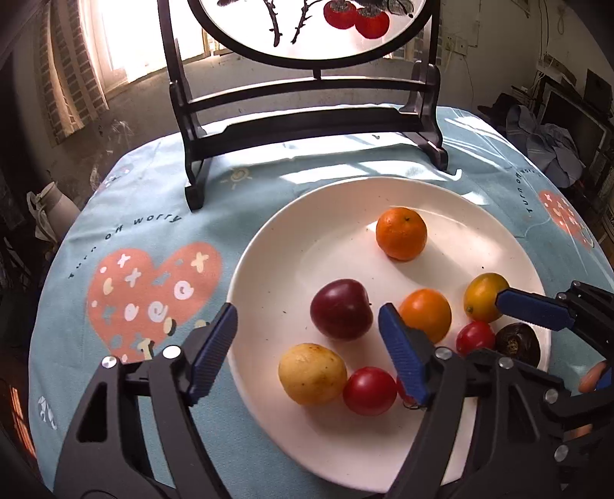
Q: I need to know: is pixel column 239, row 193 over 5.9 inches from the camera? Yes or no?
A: Yes
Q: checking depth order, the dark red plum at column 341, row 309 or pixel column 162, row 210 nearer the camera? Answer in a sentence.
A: In this photo, of the dark red plum at column 341, row 309 and pixel column 162, row 210, the one closer to the camera is the dark red plum at column 341, row 309.
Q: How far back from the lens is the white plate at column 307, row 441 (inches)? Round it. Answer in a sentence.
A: In camera coordinates, the white plate at column 307, row 441 has a depth of 4 inches.
